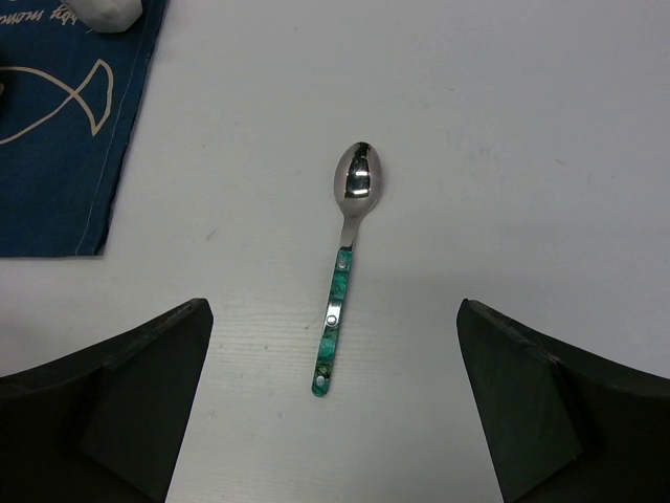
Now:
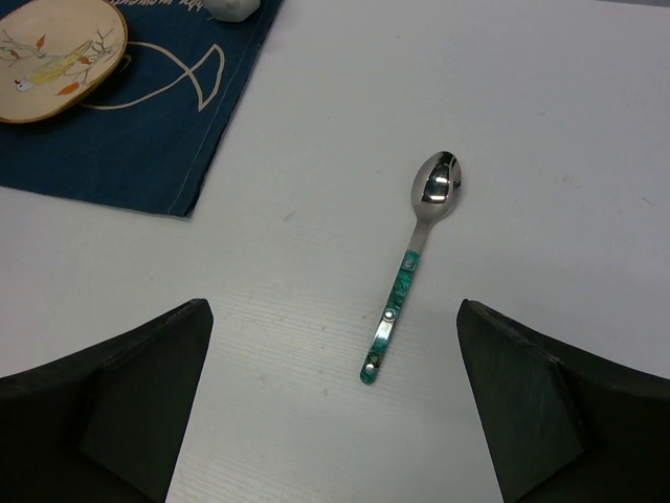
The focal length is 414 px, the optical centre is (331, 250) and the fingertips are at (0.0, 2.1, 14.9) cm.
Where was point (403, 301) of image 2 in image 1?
[343, 303]
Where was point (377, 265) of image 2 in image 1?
[311, 271]
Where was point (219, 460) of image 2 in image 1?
out of view
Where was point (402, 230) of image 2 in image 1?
[330, 229]
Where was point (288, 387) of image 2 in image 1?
[239, 417]
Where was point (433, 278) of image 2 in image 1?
[370, 273]
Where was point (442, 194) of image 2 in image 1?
[364, 187]
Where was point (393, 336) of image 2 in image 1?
[339, 342]
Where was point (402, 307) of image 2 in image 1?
[343, 310]
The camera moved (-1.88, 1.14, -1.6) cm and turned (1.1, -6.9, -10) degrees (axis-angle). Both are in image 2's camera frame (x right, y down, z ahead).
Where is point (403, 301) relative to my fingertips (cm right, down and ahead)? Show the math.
Same point in image 1: (343, 303)
Lens distortion: small
With the camera's turn undone = (343, 303) rotated by (-1.1, 6.9, 10) degrees = (383, 317)
Parallax in x = 383 − 403 = -20 px
Pixels from centre = 383 − 331 = 52 px
Depth = (focal length × move right − pixels from centre × move ahead) / parallax = (414 × (-1.88) − 52 × (-1.6)) / (-20) = (-778.32 − (-83.2)) / (-20) = -695.12 / (-20) = 34.8 cm
Right of the camera = (x − centre x) × depth / focal length = (403 − 331) × 34.8 / 414 = 6.1 cm
Down from the camera = (y − centre y) × depth / focal length = (301 − 250) × 34.8 / 414 = 4.3 cm
Offset = (right, down, depth) − fingertips = (6.1, 4.3, 34.8) − (0.0, 2.1, 14.9) = (6.1, 2.2, 19.9) cm
Would the fingertips close on that exact spot? no
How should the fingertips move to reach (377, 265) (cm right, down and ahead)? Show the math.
Same point in image 1: (311, 271)
Lens distortion: small
With the camera's turn undone = (311, 271) rotated by (-1.1, 6.9, 10) degrees = (357, 280)
Parallax in x = 357 − 377 = -20 px
Pixels from centre = 357 − 331 = 26 px
Depth = (focal length × move right − pixels from centre × move ahead) / parallax = (414 × (-1.88) − 26 × (-1.6)) / (-20) = (-778.32 − (-41.6)) / (-20) = -736.72 / (-20) = 36.8 cm
Right of the camera = (x − centre x) × depth / focal length = (377 − 331) × 36.8 / 414 = 4.1 cm
Down from the camera = (y − centre y) × depth / focal length = (265 − 250) × 36.8 / 414 = 1.3 cm
Offset = (right, down, depth) − fingertips = (4.1, 1.3, 36.8) − (0.0, 2.1, 14.9) = (4.1, -0.8, 21.9) cm
Would the fingertips close on that exact spot? no
